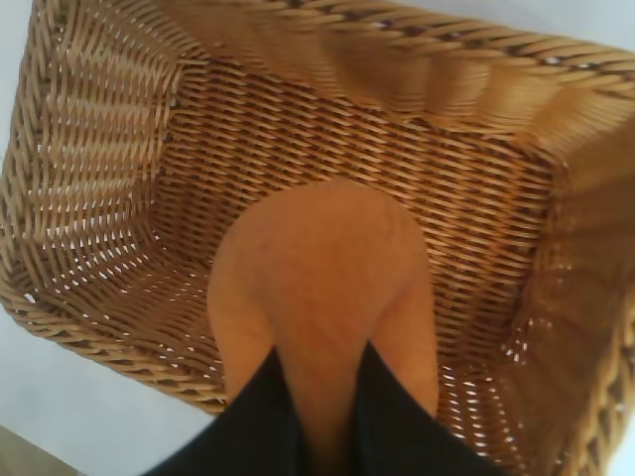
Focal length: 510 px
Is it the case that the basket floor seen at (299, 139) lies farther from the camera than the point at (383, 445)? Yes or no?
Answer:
Yes.
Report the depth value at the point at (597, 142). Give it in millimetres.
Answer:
215 mm.
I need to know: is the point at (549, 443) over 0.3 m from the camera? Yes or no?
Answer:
No.
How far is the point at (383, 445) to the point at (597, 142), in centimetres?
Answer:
19.2 cm.
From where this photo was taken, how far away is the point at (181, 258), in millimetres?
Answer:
315 mm.
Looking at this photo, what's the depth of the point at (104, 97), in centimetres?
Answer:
27.5 cm.
